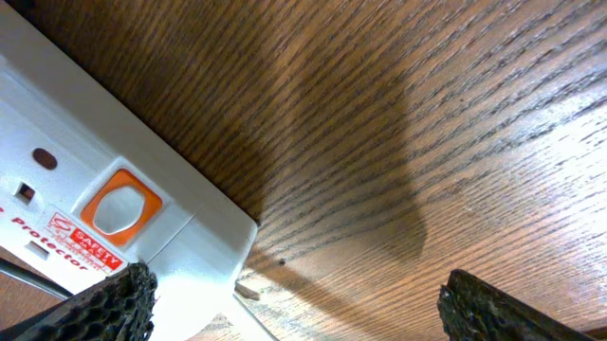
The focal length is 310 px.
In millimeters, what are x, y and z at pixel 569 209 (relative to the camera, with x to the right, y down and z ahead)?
(77, 12, 88)

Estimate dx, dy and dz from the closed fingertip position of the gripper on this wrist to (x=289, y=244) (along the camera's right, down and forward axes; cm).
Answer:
(-0.4, -0.7, 1.9)

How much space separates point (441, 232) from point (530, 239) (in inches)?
1.03

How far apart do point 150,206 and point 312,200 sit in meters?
0.05

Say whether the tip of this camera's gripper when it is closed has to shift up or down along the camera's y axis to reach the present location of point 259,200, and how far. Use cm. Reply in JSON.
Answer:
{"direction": "up", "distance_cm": 2.4}

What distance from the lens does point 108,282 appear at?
0.08 meters

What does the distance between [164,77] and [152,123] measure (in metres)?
0.02

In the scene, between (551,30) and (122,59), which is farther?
(122,59)

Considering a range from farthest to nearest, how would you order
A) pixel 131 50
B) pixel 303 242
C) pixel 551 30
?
pixel 303 242
pixel 131 50
pixel 551 30

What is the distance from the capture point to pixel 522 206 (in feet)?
0.29

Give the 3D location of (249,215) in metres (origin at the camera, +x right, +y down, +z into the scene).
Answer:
(-0.018, 0.017, 0.111)

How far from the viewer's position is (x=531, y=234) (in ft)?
0.31

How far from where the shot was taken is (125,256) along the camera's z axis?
9.4cm

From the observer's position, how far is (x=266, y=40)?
0.265 feet

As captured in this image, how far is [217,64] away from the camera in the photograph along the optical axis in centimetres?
8.6

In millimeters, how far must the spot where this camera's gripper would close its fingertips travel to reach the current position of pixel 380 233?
32

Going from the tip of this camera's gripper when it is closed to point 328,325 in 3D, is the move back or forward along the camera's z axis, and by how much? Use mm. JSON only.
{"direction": "forward", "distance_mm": 37}

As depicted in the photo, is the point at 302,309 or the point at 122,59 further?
the point at 302,309

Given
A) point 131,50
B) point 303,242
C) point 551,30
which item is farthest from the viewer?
point 303,242

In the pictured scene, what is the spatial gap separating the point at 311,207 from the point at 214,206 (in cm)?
3.1

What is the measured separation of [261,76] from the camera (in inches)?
3.37

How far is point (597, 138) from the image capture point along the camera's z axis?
0.253 feet

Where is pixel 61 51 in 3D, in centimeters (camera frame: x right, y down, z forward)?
(-7.1, -3.5, 9.0)

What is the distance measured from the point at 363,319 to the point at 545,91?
102 mm

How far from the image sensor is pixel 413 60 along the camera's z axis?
7.7cm
